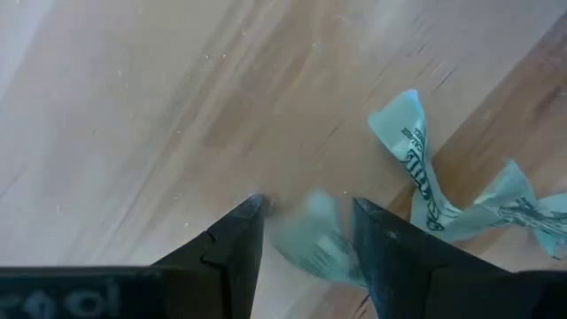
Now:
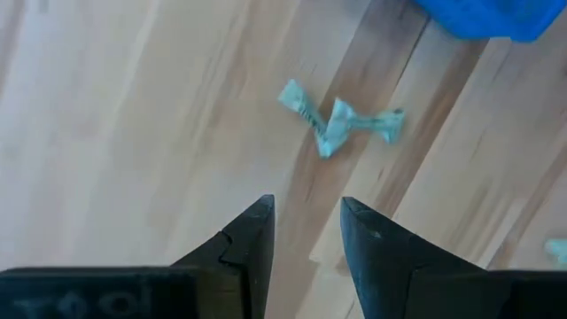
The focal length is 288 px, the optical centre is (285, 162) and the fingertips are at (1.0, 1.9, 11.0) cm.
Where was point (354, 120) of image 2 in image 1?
[524, 212]
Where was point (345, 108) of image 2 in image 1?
[518, 186]
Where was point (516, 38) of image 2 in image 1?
out of view
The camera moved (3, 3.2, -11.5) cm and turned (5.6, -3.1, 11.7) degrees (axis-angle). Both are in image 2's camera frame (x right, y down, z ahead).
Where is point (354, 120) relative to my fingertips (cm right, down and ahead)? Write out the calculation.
In image 1: (524, 212)
Lens distortion: small
Without the rotation = (524, 212) rotated by (-5.6, 3.1, -11.7) degrees = (564, 190)
Parallax in x = 564 - 354 = 210 px
Pixels from centre = 564 - 285 = 279 px
Depth = (focal length * move right - pixels from centre * move ahead) / parallax = (288 * 3 - 279 * (-11.5)) / 210 = (864 - (-3208.5)) / 210 = 4072.5 / 210 = 19.4 cm
Right of the camera = (x - centre x) * depth / focal length = (354 - 285) * 19.4 / 288 = 4.6 cm
Down from the camera = (y - centre y) * depth / focal length = (120 - 162) * 19.4 / 288 = -2.8 cm
Offset = (right, down, depth) - fingertips = (4.6, -2.8, 19.4) - (1.0, 1.9, 11.0) = (3.6, -4.7, 8.4) cm
Would closing now pinch that exact spot? no
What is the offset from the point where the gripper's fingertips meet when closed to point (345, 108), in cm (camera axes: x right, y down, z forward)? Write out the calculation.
In image 1: (518, 186)
Lens distortion: small
Without the rotation = (518, 186) rotated by (-5.6, 3.1, -11.7) degrees = (549, 164)
Parallax in x = 549 - 345 = 204 px
Pixels from centre = 549 - 285 = 264 px
Depth = (focal length * move right - pixels from centre * move ahead) / parallax = (288 * 3 - 264 * (-11.5)) / 204 = (864 - (-3036)) / 204 = 3900 / 204 = 19.1 cm
Right of the camera = (x - centre x) * depth / focal length = (345 - 285) * 19.1 / 288 = 4.0 cm
Down from the camera = (y - centre y) * depth / focal length = (108 - 162) * 19.1 / 288 = -3.6 cm
Offset = (right, down, depth) - fingertips = (4.0, -3.6, 19.1) - (1.0, 1.9, 11.0) = (3.0, -5.5, 8.1) cm
Would closing now pinch that exact spot? no
